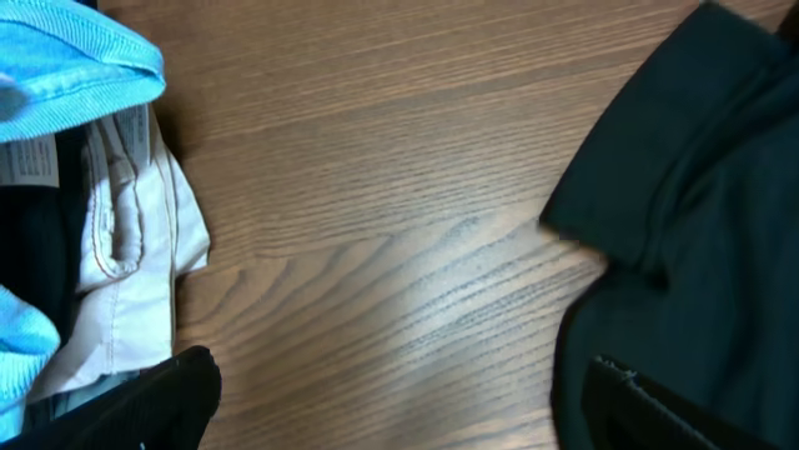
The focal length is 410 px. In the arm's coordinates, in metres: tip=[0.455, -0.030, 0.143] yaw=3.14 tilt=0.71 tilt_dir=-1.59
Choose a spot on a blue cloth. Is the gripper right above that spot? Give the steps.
Blue cloth: pixel (81, 68)
Going straight down, the gripper lands at: (396, 347)
Gap right in the picture: about -0.139 m
Gap up in the picture: about 0.120 m
Picture right, in the arm's axes = (cos(yaw), sin(yaw)) = (cos(3.14), sin(3.14)) = (-1.000, 0.002)
Picture up, in the arm's axes = (-sin(yaw), cos(yaw)) = (-0.002, -1.000)
Move = gap right * picture right + gap up * picture up = -0.139 * (-1.000, 0.002) + 0.120 * (-0.002, -1.000) = (0.139, -0.120) m
Goal = tip + move = (0.455, -0.030) + (0.139, -0.120) = (0.594, -0.150) m
Length of the move = sqrt(0.139^2 + (-0.120)^2) = 0.184 m
Lined up (within 0.02 m)? 0.184 >= 0.02, so no
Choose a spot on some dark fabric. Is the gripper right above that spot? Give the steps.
Dark fabric: pixel (676, 198)
Going straight down, the gripper lands at: (396, 347)
Gap right in the picture: about 0.178 m
Gap up in the picture: about 0.092 m
Picture right, in the arm's axes = (cos(yaw), sin(yaw)) = (cos(3.14), sin(3.14)) = (-1.000, 0.002)
Picture up, in the arm's axes = (-sin(yaw), cos(yaw)) = (-0.002, -1.000)
Move = gap right * picture right + gap up * picture up = 0.178 * (-1.000, 0.002) + 0.092 * (-0.002, -1.000) = (-0.178, -0.092) m
Goal = tip + move = (0.455, -0.030) + (-0.178, -0.092) = (0.277, -0.122) m
Length of the move = sqrt((-0.178)^2 + (-0.092)^2) = 0.200 m
Lined up (within 0.02 m)? 0.200 >= 0.02, so no
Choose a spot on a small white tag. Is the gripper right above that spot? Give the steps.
Small white tag: pixel (29, 158)
Going straight down, the gripper lands at: (396, 347)
Gap right in the picture: about -0.159 m
Gap up in the picture: about 0.080 m
Picture right, in the arm's axes = (cos(yaw), sin(yaw)) = (cos(3.14), sin(3.14)) = (-1.000, 0.002)
Picture up, in the arm's axes = (-sin(yaw), cos(yaw)) = (-0.002, -1.000)
Move = gap right * picture right + gap up * picture up = -0.159 * (-1.000, 0.002) + 0.080 * (-0.002, -1.000) = (0.159, -0.080) m
Goal = tip + move = (0.455, -0.030) + (0.159, -0.080) = (0.614, -0.110) m
Length of the move = sqrt(0.159^2 + (-0.080)^2) = 0.178 m
Lined up (within 0.02 m)? 0.178 >= 0.02, so no
